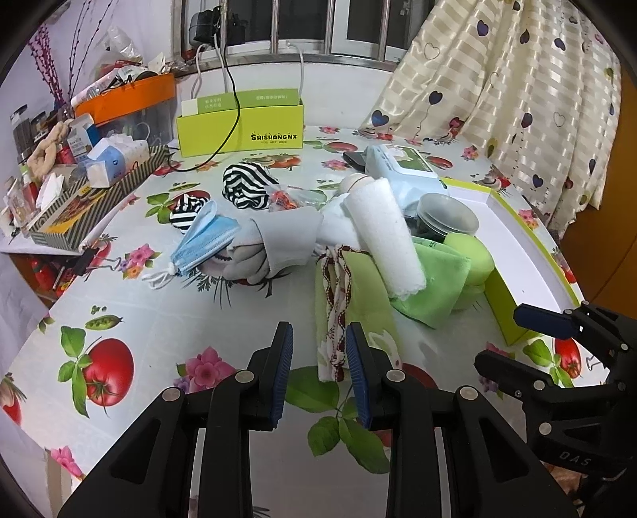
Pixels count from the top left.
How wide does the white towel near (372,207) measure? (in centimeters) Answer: Close to 3.7 cm.
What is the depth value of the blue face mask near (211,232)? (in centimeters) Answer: It's 22.8 cm away.
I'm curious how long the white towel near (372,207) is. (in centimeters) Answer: Best guess, 9.8 cm.
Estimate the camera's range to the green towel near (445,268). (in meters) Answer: I'd estimate 0.170 m.
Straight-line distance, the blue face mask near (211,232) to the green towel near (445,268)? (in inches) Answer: It's about 8.5 in.
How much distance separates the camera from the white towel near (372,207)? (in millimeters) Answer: The camera is 194 mm from the white towel near (372,207).
